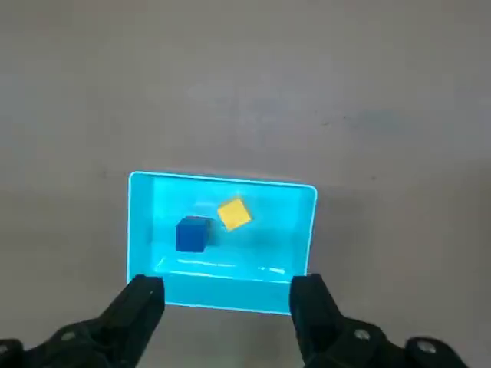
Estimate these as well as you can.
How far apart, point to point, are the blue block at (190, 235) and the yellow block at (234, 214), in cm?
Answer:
9.2 centimetres
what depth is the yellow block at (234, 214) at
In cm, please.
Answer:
55.9 centimetres
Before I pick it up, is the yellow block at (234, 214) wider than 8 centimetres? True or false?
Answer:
false
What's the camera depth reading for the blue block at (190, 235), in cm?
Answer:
51.7 centimetres
